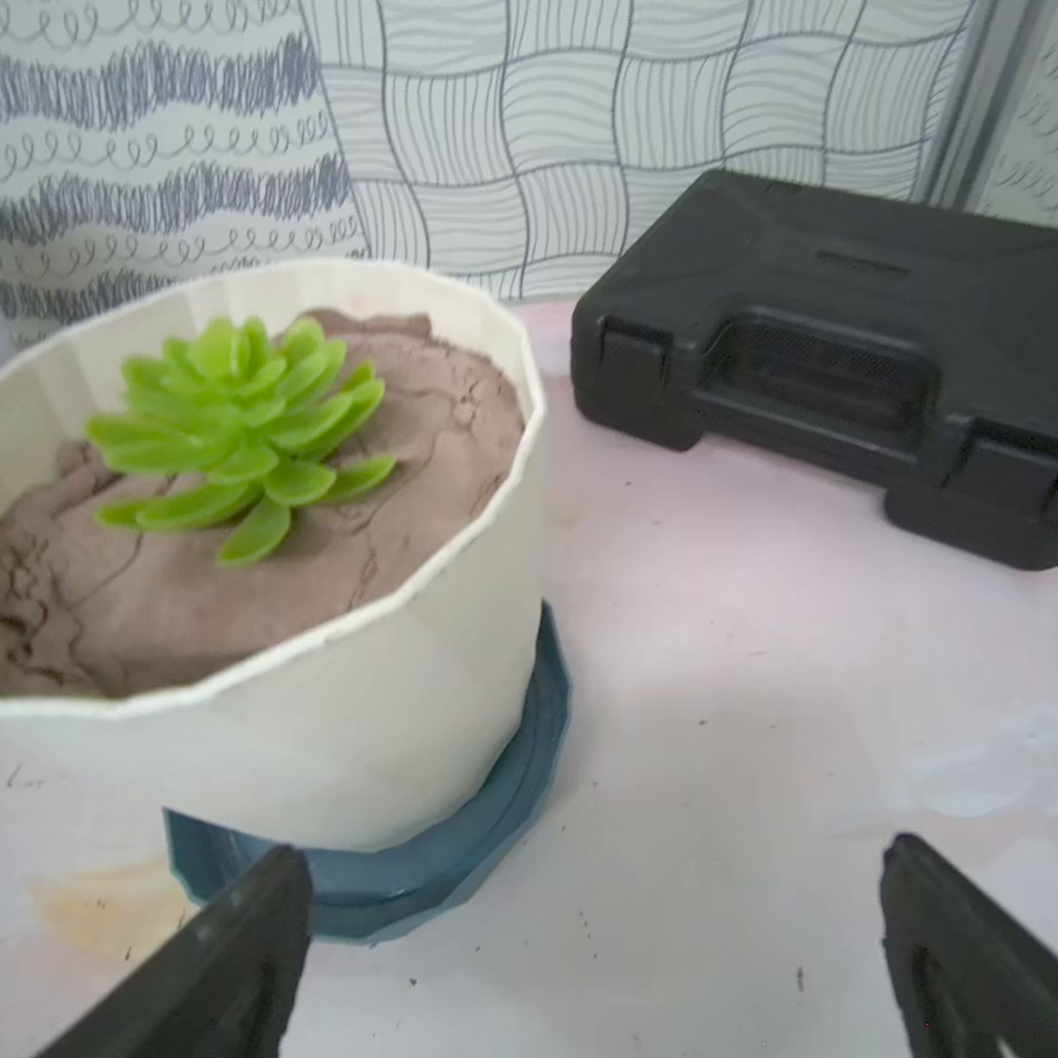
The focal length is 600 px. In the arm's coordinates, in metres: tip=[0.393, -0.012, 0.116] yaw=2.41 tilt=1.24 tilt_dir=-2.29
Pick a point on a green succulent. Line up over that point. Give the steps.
Green succulent: pixel (238, 416)
Where the gripper would land: (596, 996)
Error right in the picture ≈ -0.077 m
Error up in the picture ≈ 0.078 m
Picture right, in the arm's axes = (cos(yaw), sin(yaw)) = (cos(2.41), sin(2.41)) = (-0.744, 0.668)
Picture up, in the arm's axes = (-sin(yaw), cos(yaw)) = (-0.668, -0.744)
Move = error right × picture right + error up × picture up = -0.077 × (-0.744, 0.668) + 0.078 × (-0.668, -0.744) = (0.005, -0.109) m
Goal = tip + move = (0.393, -0.012) + (0.005, -0.109) = (0.398, -0.121) m
Distance to move = √(0.005² + (-0.109)²) = 0.109 m
Lined up already (within 0.02 m)? 0.109 ≥ 0.02, so no
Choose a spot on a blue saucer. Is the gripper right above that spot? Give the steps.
Blue saucer: pixel (388, 890)
Where the gripper would land: (596, 996)
Error right in the picture ≈ -0.062 m
Error up in the picture ≈ 0.023 m
Picture right, in the arm's axes = (cos(yaw), sin(yaw)) = (cos(2.41), sin(2.41)) = (-0.744, 0.668)
Picture up, in the arm's axes = (-sin(yaw), cos(yaw)) = (-0.668, -0.744)
Move = error right × picture right + error up × picture up = -0.062 × (-0.744, 0.668) + 0.023 × (-0.668, -0.744) = (0.031, -0.059) m
Goal = tip + move = (0.393, -0.012) + (0.031, -0.059) = (0.424, -0.071) m
Distance to move = √(0.031² + (-0.059)²) = 0.067 m
Lined up (within 0.02 m)? 0.067 ≥ 0.02, so no
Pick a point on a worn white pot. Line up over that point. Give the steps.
Worn white pot: pixel (340, 737)
Where the gripper would land: (596, 996)
Error right in the picture ≈ -0.047 m
Error up in the picture ≈ 0.022 m
Picture right, in the arm's axes = (cos(yaw), sin(yaw)) = (cos(2.41), sin(2.41)) = (-0.744, 0.668)
Picture up, in the arm's axes = (-sin(yaw), cos(yaw)) = (-0.668, -0.744)
Move = error right × picture right + error up × picture up = -0.047 × (-0.744, 0.668) + 0.022 × (-0.668, -0.744) = (0.020, -0.048) m
Goal = tip + move = (0.393, -0.012) + (0.020, -0.048) = (0.413, -0.060) m
Distance to move = √(0.020² + (-0.048)²) = 0.052 m
Lined up already (within 0.02 m)? 0.052 ≥ 0.02, so no
